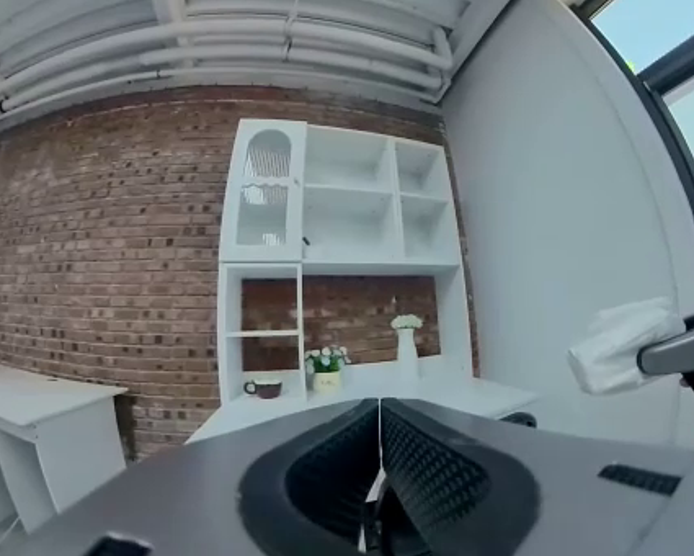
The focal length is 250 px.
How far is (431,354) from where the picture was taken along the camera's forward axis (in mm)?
1259

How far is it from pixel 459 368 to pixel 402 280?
54.0 cm

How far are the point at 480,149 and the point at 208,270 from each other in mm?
1638

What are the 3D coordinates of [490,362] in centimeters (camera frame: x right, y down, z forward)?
(82.5, 49.4, 124.1)

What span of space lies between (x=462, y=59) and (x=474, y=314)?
168.5 centimetres

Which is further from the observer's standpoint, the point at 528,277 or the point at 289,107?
the point at 289,107

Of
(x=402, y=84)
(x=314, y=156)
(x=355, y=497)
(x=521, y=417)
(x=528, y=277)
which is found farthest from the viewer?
(x=402, y=84)

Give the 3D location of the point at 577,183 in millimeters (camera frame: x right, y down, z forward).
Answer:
(920, -391, 715)

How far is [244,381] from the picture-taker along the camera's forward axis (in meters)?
0.984

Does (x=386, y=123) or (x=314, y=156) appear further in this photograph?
(x=386, y=123)

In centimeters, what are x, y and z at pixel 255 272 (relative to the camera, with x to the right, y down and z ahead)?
(-36.0, -2.3, 95.3)

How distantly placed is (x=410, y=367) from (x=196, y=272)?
1.083 meters

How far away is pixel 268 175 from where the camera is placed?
0.928 meters

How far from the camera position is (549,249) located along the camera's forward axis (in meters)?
0.878

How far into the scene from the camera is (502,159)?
3.625 feet

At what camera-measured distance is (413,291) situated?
1.302 m

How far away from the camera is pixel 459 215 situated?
147.8cm

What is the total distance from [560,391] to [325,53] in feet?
6.967

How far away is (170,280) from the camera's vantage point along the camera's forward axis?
1073 millimetres

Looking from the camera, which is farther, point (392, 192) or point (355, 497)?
point (392, 192)

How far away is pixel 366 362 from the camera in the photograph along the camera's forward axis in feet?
3.892

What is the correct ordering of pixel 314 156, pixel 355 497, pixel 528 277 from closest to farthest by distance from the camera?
1. pixel 355 497
2. pixel 528 277
3. pixel 314 156

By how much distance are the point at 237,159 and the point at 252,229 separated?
312 millimetres
